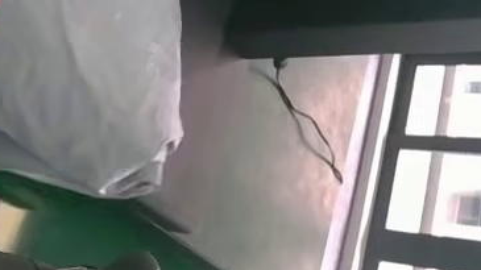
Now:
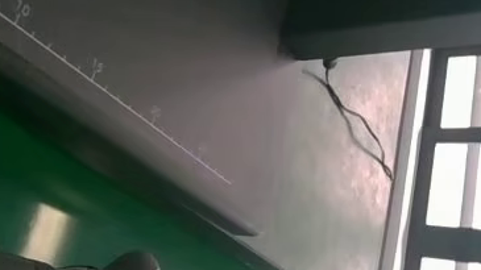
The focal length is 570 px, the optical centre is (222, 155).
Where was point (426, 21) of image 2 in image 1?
[367, 27]
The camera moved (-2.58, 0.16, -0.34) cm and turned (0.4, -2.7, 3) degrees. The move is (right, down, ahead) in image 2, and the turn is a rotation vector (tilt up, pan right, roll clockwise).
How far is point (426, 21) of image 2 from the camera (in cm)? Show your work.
In image 1: (367, 27)
Lens distortion: small
Corrected for the turn = (367, 27) rotated by (-0.4, 2.7, -3) degrees = (389, 21)
Parallax in x = 389 − 426 = -37 px
Pixels from centre = 389 − 222 = 167 px
Depth = (focal length × move right − pixels from centre × move ahead) / parallax = (570 × (-2.58) − 167 × (-0.34)) / (-37) = (-1470.6 − (-56.78)) / (-37) = -1413.82 / (-37) = 38.2 cm
